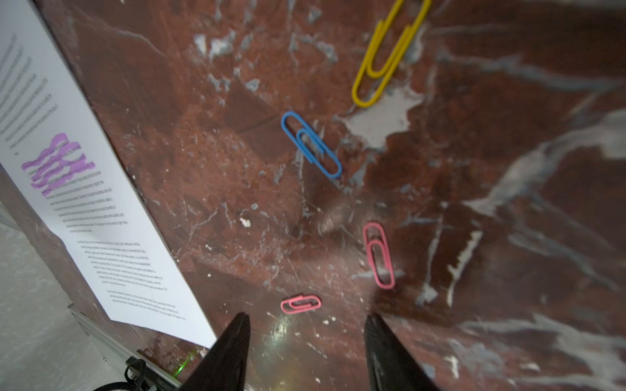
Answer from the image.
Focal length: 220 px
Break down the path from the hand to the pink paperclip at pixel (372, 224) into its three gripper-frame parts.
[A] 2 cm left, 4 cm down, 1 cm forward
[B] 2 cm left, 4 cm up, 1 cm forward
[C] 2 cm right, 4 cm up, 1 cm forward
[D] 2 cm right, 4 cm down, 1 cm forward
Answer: C
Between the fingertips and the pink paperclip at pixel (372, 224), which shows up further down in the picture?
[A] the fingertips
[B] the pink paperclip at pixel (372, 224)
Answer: A
